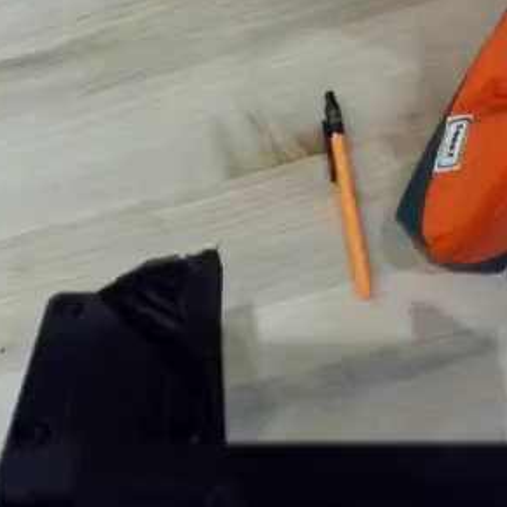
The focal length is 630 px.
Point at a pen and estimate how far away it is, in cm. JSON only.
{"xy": [331, 112], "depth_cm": 43.6}
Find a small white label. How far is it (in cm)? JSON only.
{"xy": [448, 161], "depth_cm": 38.7}
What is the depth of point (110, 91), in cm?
46.4
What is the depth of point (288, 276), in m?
0.421
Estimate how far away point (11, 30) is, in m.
0.482
